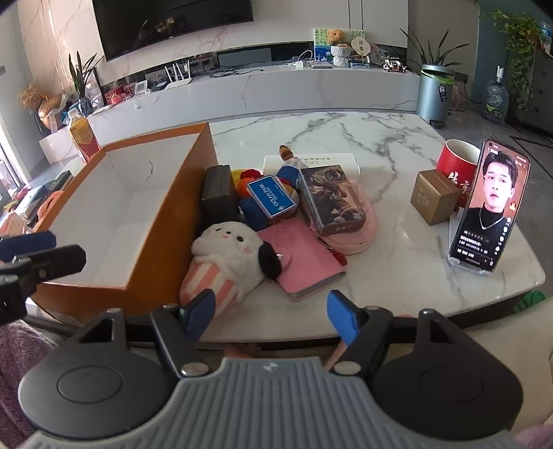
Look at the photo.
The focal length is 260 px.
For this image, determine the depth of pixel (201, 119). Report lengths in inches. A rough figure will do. Around 69 inches.
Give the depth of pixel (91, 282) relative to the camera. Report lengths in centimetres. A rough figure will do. Looks like 32 centimetres.
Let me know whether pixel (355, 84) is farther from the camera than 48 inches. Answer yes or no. Yes.
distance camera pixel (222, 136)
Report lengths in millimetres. Its depth is about 586 millimetres.
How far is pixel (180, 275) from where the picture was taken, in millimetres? About 250 millimetres from the camera.
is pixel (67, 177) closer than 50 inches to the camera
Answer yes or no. Yes.
